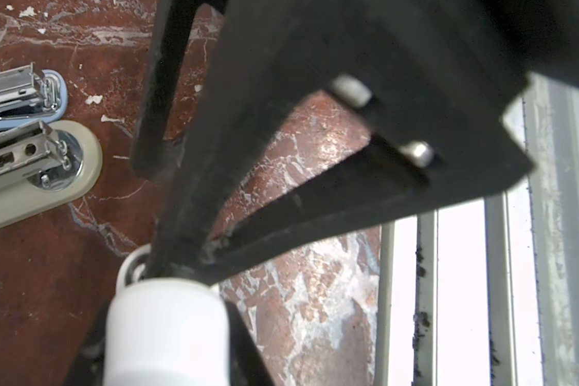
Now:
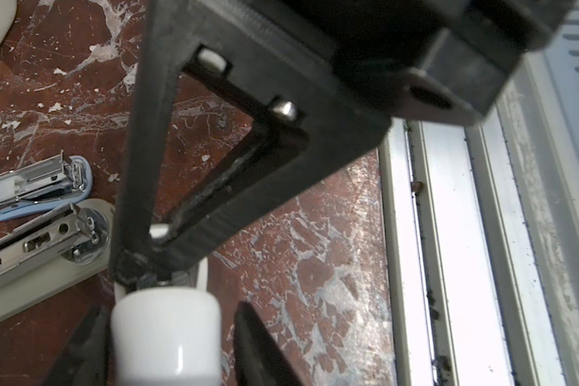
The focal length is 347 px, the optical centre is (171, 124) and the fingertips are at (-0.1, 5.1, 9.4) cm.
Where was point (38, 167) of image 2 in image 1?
[3, 78]
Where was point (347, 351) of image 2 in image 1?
[330, 302]
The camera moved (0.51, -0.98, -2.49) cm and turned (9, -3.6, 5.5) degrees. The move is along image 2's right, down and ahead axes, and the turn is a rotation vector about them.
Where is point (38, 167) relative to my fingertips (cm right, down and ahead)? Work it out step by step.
Same point in image 1: (3, 78)
Lens distortion: small, but non-square pixels can throw off triangulation
Estimated depth ~ 19.9 cm
Right of the camera ~ -7.6 cm
Down from the camera ~ 2.3 cm
Offset = (right, down, depth) - fingertips = (-7.6, 2.3, 19.9) - (-0.1, 5.1, 9.4) = (-7.5, -2.8, 10.5) cm
Between the fingers? no
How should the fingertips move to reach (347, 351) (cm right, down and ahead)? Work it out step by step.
Same point in image 1: (330, 302)
Lens distortion: small
Without the rotation = (330, 302) rotated by (-9, 3.6, -5.5) degrees = (397, 365)
Parallax in x = 397 - 347 = 50 px
Pixels from centre = 397 - 171 = 226 px
Depth = (focal length * move right - pixels from centre * move ahead) / parallax = (347 * 0.51 - 226 * (-2.49)) / 50 = (176.97 - (-562.74)) / 50 = 739.71 / 50 = 14.8 cm
Right of the camera ~ 7.5 cm
Down from the camera ~ 9.1 cm
Offset = (right, down, depth) - fingertips = (7.5, 9.1, 14.8) - (-0.1, 5.1, 9.4) = (7.6, 4.0, 5.4) cm
Between the fingers? no
